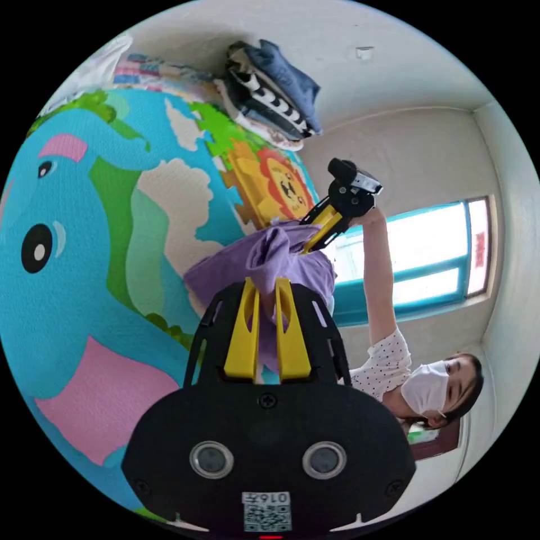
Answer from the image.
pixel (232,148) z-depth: 0.33 meters
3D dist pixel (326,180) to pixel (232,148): 1.73 meters
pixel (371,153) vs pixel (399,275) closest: pixel (371,153)
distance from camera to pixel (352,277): 2.38 meters
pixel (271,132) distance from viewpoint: 0.50 meters
